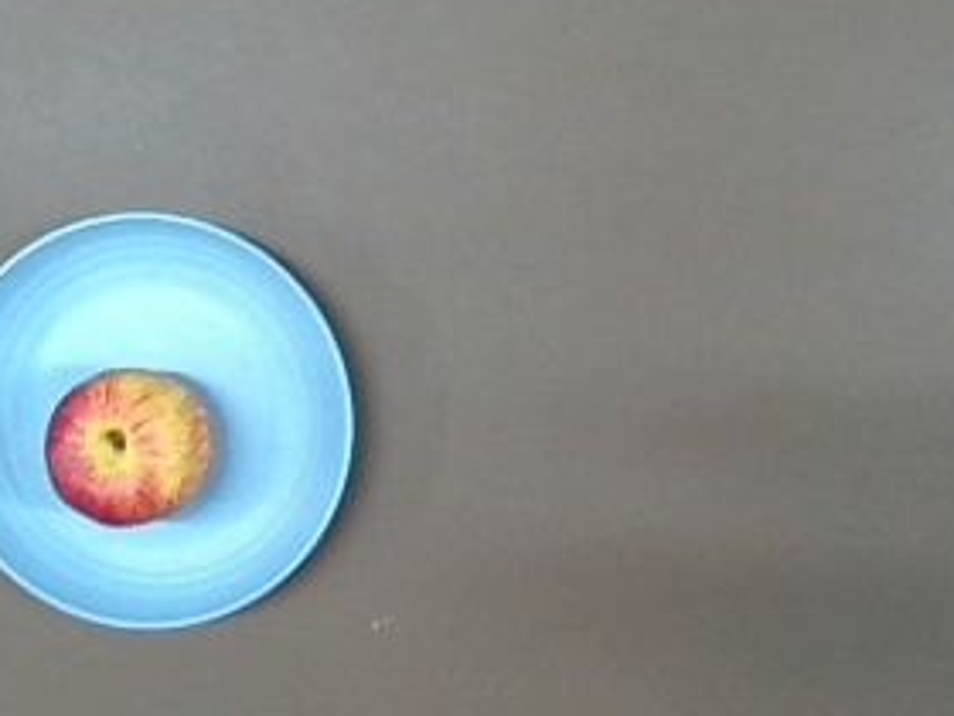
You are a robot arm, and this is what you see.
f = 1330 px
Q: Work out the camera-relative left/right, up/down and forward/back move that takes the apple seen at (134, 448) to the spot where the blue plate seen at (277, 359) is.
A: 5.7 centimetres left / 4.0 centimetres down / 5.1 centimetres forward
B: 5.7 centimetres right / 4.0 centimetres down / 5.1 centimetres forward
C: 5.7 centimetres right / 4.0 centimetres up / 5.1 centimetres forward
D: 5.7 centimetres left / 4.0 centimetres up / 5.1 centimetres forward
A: C
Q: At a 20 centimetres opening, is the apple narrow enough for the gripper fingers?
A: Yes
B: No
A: A
